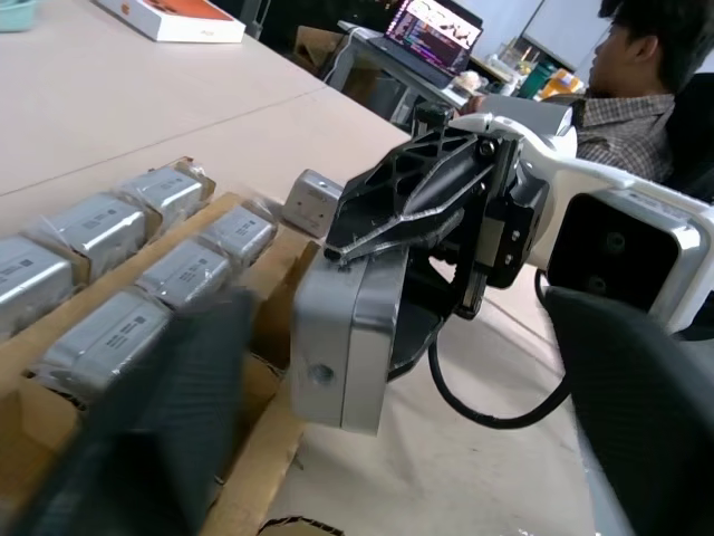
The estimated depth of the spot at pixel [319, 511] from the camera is 7.2 inches.
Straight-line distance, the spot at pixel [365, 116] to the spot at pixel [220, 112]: 10.8 inches.
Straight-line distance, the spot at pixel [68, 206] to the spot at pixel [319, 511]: 8.3 inches.
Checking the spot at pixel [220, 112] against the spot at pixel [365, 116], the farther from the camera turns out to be the spot at pixel [365, 116].
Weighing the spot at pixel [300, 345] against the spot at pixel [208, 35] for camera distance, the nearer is the spot at pixel [300, 345].
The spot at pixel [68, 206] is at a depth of 9.7 inches.
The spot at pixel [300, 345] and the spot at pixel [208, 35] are 22.6 inches apart.
